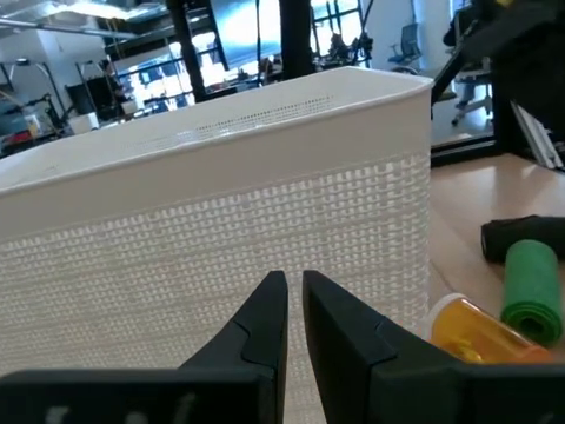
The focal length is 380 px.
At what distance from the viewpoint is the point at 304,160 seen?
163 millimetres

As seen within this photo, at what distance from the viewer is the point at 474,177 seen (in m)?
0.62

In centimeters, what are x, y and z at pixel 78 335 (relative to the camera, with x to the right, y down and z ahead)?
(-11.2, 6.8, 20.0)

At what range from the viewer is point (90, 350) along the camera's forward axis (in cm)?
20.5

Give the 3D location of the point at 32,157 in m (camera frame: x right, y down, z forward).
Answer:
(-0.273, -0.060, 0.394)

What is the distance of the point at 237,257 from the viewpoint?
18.2cm

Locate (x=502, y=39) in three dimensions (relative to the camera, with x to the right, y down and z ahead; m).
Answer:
(0.165, -0.130, 0.300)

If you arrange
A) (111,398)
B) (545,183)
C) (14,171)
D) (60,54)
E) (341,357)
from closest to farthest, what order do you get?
(111,398)
(341,357)
(14,171)
(545,183)
(60,54)

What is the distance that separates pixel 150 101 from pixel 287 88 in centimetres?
446.2

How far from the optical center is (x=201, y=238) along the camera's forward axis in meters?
0.18

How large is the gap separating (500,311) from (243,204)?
0.25 metres

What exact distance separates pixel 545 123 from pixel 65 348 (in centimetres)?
38.9

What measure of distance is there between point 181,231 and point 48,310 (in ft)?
0.29

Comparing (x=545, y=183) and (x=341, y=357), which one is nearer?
(x=341, y=357)

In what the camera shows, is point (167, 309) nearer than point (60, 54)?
Yes

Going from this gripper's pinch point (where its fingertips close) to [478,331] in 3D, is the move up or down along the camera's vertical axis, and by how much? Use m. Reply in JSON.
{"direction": "down", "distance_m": 0.068}

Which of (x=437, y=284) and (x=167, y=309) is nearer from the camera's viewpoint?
(x=167, y=309)

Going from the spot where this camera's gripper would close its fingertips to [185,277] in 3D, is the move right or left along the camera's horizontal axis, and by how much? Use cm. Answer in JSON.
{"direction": "left", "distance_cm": 5.0}

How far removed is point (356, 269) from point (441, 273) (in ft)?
0.84

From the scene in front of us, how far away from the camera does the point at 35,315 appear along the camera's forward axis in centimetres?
19.3

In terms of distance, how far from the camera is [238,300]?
0.630 ft

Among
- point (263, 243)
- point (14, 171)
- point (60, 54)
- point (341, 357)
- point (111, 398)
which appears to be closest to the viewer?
point (111, 398)

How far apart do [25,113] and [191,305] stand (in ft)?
13.02

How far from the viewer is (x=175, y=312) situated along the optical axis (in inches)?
7.66

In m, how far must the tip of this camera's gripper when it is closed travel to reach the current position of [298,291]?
0.08

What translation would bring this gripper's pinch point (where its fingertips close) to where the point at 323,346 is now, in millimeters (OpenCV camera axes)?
(7, 10, -25)

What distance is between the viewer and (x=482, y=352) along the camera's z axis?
27.9cm
